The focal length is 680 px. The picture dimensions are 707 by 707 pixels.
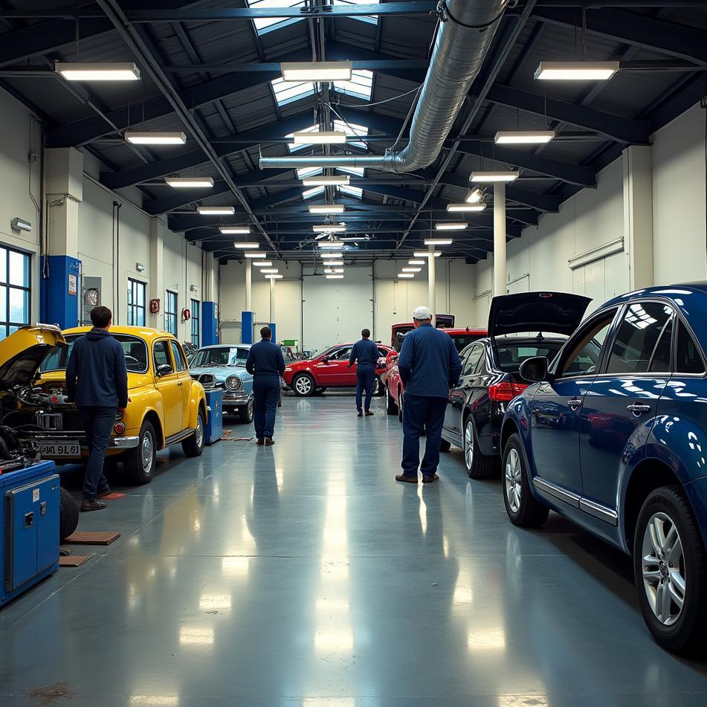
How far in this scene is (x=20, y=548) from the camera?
3.80 m

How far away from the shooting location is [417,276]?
36.2 m

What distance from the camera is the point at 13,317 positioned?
44.5ft

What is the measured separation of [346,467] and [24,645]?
536 centimetres

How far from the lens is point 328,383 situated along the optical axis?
21.1 meters

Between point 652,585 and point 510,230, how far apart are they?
82.2ft

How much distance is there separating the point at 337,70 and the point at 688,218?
7.37m

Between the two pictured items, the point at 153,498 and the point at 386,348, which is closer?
the point at 153,498

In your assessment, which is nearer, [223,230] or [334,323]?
[223,230]

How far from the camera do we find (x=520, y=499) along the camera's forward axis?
5.32 meters

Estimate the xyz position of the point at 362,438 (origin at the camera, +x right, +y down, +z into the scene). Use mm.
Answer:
(145, 1396, 11163)

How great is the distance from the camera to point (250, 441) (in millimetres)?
10930

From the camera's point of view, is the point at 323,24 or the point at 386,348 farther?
the point at 386,348

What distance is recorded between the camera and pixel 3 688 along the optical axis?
2779 mm

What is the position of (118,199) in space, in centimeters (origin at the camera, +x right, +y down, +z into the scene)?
(-675, -442, 1949)

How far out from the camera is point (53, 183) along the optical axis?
14422 millimetres

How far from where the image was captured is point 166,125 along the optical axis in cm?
1637

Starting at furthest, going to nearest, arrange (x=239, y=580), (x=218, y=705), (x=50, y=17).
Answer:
(x=50, y=17), (x=239, y=580), (x=218, y=705)

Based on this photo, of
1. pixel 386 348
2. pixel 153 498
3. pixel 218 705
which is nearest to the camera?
pixel 218 705

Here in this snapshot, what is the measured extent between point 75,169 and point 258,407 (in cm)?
807

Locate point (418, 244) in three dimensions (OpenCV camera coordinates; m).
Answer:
(3.13, -5.24, 32.72)

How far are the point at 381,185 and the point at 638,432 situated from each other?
70.0ft

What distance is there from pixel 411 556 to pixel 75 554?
7.69 feet
